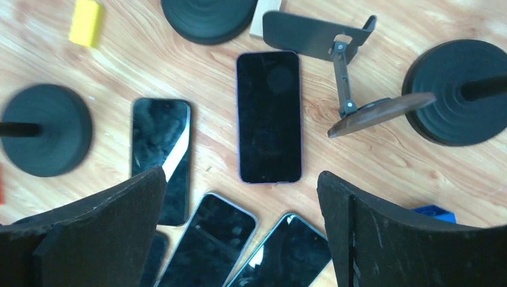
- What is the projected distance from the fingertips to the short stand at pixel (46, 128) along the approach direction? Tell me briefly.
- 4.6 inches along the approach axis.
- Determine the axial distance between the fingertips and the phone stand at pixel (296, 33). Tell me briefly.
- Around 6.1 inches to go.
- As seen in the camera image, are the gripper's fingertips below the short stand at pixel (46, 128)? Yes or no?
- Yes.
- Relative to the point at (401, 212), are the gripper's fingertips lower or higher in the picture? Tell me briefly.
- The gripper's fingertips are higher in the picture.
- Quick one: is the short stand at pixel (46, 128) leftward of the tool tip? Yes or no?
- Yes.
